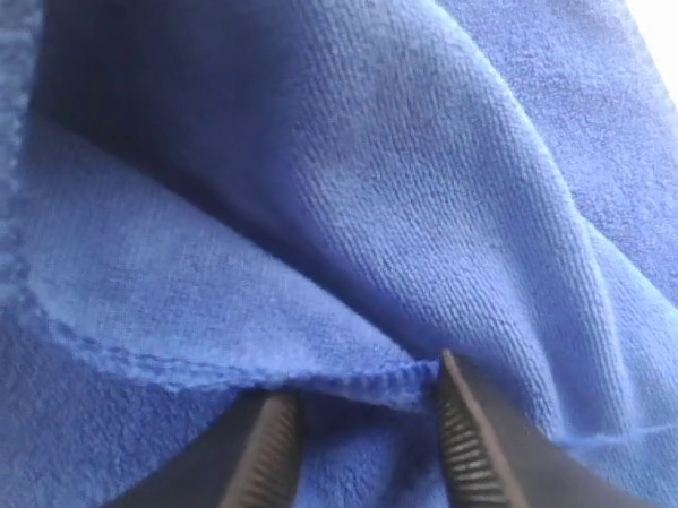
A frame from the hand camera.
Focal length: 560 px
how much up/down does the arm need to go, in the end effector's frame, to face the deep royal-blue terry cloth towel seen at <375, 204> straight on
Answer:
4.3 centimetres up
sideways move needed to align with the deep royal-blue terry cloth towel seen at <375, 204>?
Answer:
0.1 centimetres right
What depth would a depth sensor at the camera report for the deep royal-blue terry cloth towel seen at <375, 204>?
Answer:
10.4 centimetres
